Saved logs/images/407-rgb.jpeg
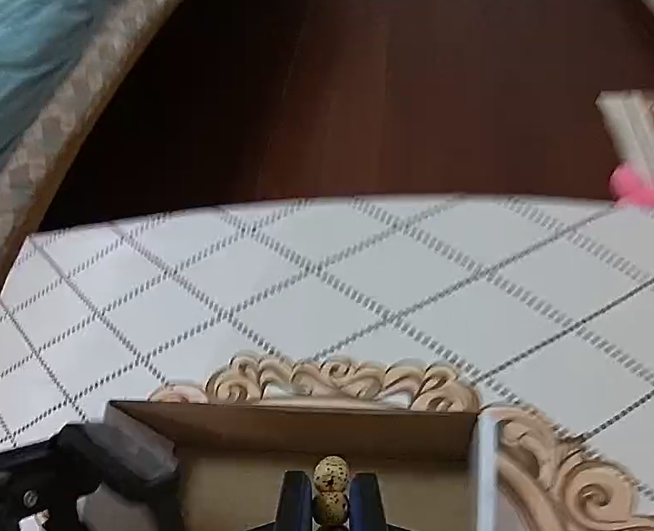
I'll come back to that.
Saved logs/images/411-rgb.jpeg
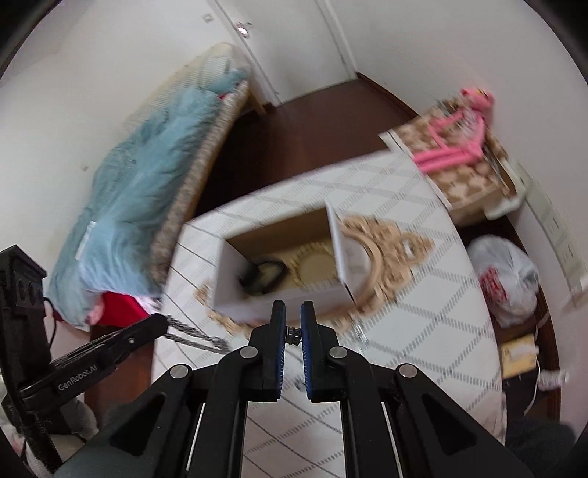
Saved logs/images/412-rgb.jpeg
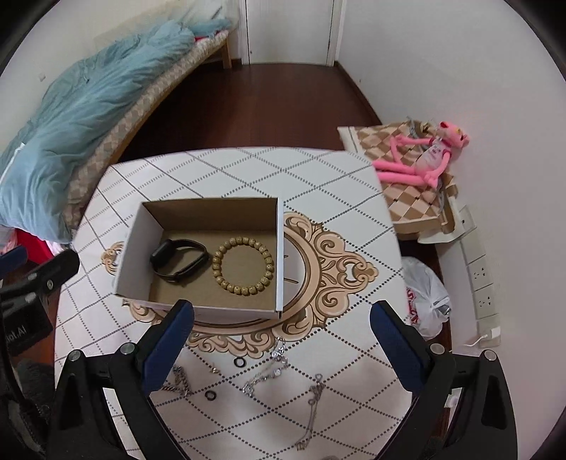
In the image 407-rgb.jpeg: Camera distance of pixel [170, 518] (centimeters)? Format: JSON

{"value_cm": 23.2}

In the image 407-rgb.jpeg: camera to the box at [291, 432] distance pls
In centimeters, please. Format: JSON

{"value_cm": 23.5}

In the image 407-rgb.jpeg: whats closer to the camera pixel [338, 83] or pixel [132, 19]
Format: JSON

{"value": "pixel [132, 19]"}

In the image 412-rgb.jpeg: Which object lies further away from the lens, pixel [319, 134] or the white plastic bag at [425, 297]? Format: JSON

{"value": "pixel [319, 134]"}

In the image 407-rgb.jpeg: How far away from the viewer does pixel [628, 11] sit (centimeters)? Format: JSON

{"value_cm": 122.8}

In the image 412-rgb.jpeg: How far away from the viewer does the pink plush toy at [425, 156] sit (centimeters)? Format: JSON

{"value_cm": 57.3}

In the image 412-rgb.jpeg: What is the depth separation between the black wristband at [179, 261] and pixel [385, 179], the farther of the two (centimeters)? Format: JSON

{"value_cm": 36.0}

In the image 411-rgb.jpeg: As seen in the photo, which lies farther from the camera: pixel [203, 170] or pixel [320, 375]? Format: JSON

{"value": "pixel [203, 170]"}

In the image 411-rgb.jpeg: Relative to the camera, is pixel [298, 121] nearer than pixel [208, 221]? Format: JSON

{"value": false}

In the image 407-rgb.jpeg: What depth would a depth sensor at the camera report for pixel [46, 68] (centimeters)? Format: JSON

{"value_cm": 57.4}

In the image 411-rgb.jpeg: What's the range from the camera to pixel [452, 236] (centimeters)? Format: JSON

{"value_cm": 26.2}

